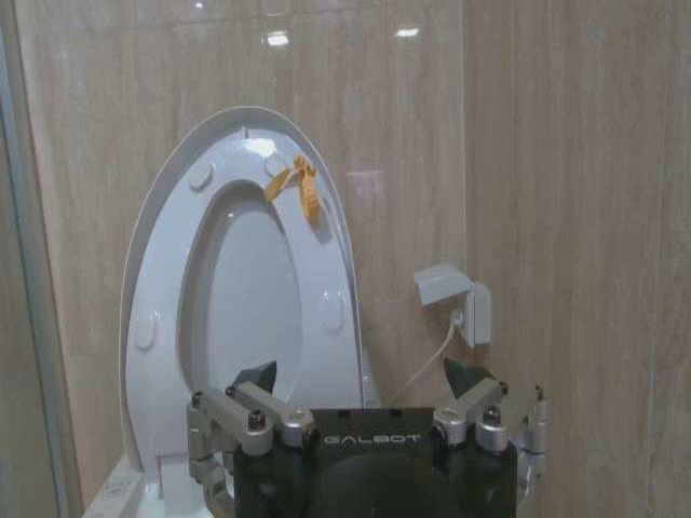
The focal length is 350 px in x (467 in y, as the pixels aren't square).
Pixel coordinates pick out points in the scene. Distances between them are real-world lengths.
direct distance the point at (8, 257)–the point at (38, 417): 30 cm.
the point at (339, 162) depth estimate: 89 cm.
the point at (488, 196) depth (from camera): 76 cm.
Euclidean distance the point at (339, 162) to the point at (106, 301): 64 cm.
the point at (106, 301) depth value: 88 cm.
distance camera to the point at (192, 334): 58 cm.
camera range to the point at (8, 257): 82 cm.
